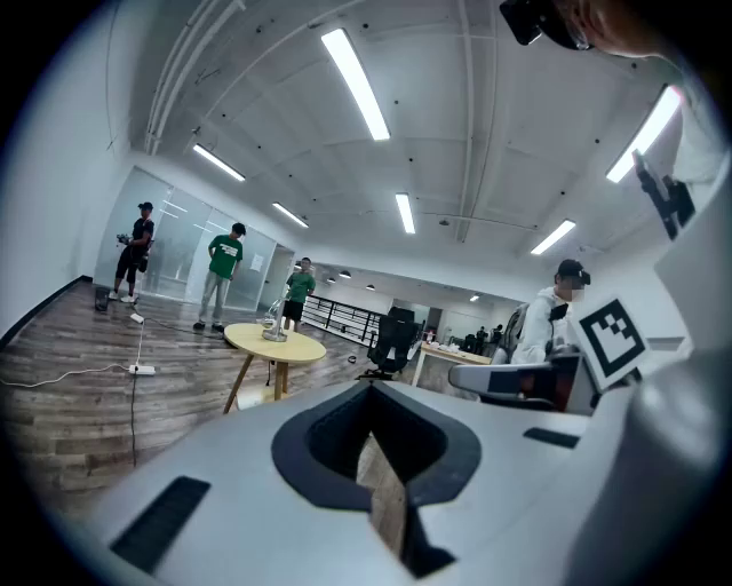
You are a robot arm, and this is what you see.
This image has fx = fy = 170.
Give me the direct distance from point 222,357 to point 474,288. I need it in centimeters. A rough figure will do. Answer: About 522 cm
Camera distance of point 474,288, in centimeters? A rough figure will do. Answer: About 409 cm
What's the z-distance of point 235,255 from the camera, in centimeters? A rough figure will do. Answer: About 256 cm
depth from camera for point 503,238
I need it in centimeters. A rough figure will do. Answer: About 371 cm
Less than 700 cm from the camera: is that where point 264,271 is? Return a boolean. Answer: True
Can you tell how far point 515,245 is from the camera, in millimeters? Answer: About 3737 mm
